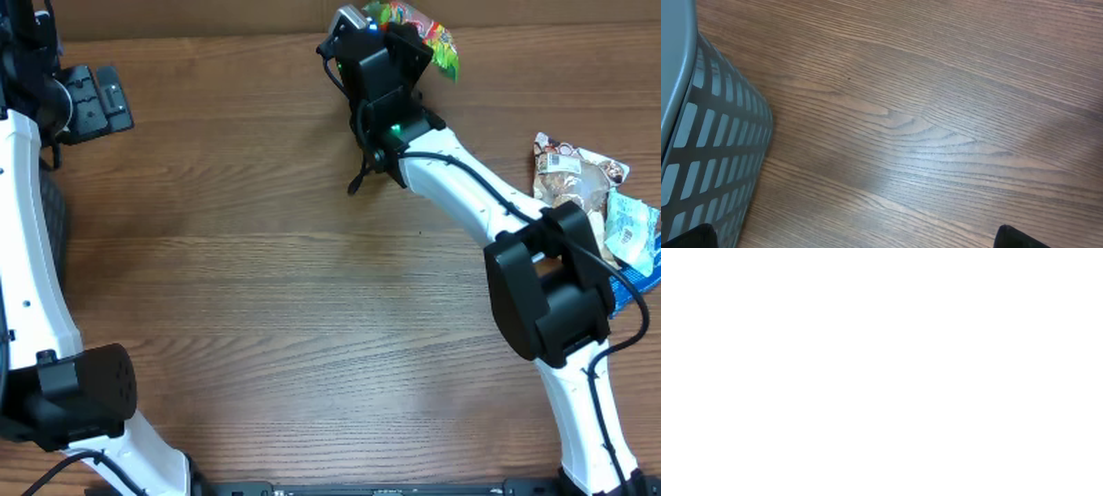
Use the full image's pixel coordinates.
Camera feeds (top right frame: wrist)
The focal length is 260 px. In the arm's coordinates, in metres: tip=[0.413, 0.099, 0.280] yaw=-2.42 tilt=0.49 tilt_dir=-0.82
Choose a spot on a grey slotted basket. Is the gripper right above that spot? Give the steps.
Grey slotted basket: pixel (665, 122)
Spot straight below the gripper: (854, 177)
Error right in the picture ≈ -0.093 m
Error up in the picture ≈ 0.047 m
Picture right, in the arm's axes = (cos(yaw), sin(yaw)) = (cos(-2.42), sin(-2.42)) = (-0.751, -0.661)
Picture up, in the arm's axes = (-sin(yaw), cos(yaw)) = (0.661, -0.751)
Move = error right · picture right + error up · picture up = -0.093 · (-0.751, -0.661) + 0.047 · (0.661, -0.751) = (0.101, 0.026) m
Target = tip + move = (0.413, 0.099) + (0.101, 0.026) = (0.514, 0.125) m
Distance to move = √(0.101² + 0.026²) = 0.104 m
Lined up (within 0.02 m)? 0.104 ≥ 0.02, so no
